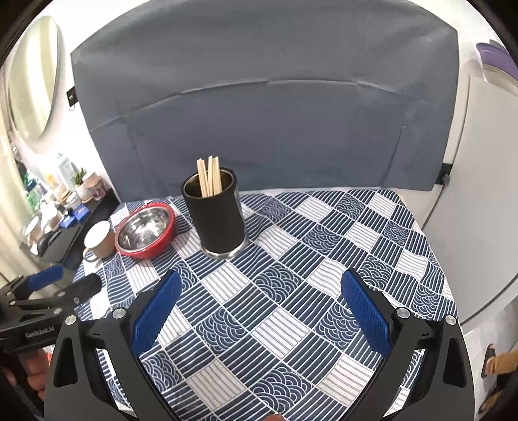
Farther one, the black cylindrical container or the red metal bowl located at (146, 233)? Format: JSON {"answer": "red metal bowl"}
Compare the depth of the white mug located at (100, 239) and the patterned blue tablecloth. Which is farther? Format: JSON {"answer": "white mug"}
